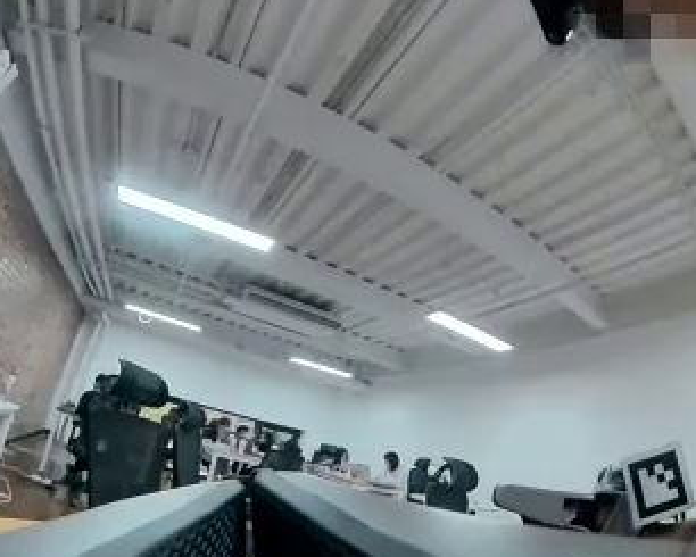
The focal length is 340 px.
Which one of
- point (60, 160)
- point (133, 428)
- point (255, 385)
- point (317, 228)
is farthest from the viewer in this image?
point (255, 385)

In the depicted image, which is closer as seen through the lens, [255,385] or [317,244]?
[317,244]

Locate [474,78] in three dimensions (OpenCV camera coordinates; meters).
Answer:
(0.720, -1.074, 1.797)

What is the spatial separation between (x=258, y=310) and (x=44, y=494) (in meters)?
2.939

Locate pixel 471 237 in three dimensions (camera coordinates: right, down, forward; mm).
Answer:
(868, -289, 2469)

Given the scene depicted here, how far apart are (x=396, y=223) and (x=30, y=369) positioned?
4097mm

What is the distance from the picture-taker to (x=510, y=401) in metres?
3.748

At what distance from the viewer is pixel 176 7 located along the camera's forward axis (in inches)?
55.42

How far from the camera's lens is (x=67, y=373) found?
11.200 feet

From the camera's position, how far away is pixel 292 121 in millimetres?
1846

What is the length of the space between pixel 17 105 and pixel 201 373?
147.59 inches

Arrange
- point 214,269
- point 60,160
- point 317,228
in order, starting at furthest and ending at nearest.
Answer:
point 214,269
point 317,228
point 60,160

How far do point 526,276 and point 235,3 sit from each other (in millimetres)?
2704

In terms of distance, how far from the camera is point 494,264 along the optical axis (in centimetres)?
323.6

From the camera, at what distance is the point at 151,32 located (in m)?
1.497

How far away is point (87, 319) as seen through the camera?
373.2 cm

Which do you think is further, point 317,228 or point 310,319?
point 310,319

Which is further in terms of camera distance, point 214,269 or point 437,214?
point 214,269

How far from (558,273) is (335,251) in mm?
1974

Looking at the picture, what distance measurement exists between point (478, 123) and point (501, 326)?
273.5 centimetres

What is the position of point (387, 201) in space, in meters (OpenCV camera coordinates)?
(0.311, -0.588, 2.686)

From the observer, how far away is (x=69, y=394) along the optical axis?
129.38 inches

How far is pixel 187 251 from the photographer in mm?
3518
